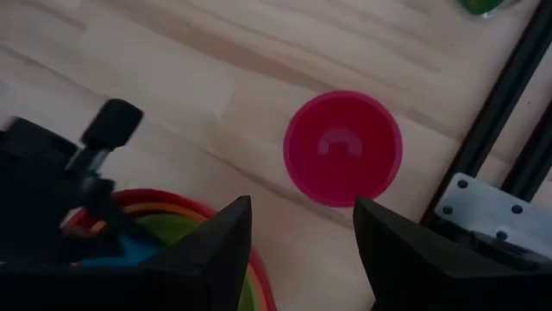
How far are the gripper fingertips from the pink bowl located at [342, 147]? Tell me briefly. Something like 21.2 cm.
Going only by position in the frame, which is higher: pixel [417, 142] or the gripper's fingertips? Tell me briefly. In the frame, pixel [417, 142] appears higher than the gripper's fingertips.
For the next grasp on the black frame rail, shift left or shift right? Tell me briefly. Right, I think.
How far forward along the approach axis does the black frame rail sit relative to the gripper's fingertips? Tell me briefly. About 18.2 cm along the axis.
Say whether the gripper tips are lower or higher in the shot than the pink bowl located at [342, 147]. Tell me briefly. The gripper tips are lower in the shot.
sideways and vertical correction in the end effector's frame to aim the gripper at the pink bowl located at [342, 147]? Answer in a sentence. Go 6.2 cm right and 4.3 cm down.
